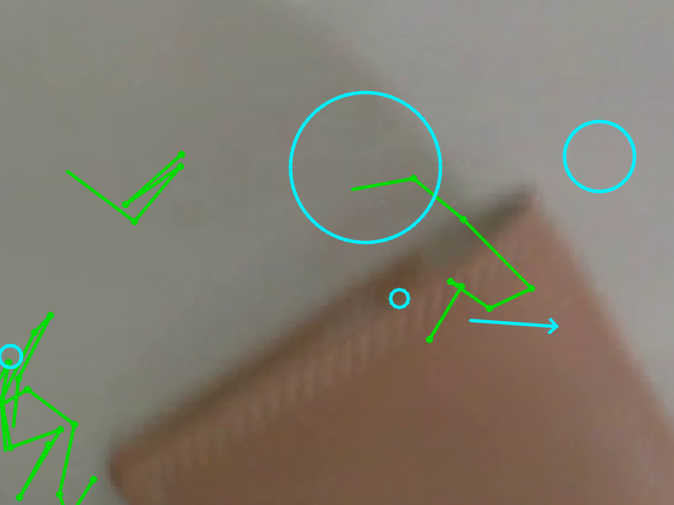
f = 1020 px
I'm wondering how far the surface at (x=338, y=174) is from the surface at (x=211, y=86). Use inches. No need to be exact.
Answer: Approximately 1in
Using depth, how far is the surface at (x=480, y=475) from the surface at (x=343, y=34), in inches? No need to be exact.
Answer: Approximately 3in
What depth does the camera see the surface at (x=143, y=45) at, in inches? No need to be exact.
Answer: Approximately 6in
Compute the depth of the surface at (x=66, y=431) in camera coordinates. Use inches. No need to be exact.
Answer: Approximately 6in
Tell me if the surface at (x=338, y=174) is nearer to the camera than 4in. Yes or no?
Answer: No
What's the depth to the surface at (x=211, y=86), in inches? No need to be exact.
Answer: Approximately 6in
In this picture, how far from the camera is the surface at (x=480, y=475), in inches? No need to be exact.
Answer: Approximately 6in
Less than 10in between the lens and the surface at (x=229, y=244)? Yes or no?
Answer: Yes
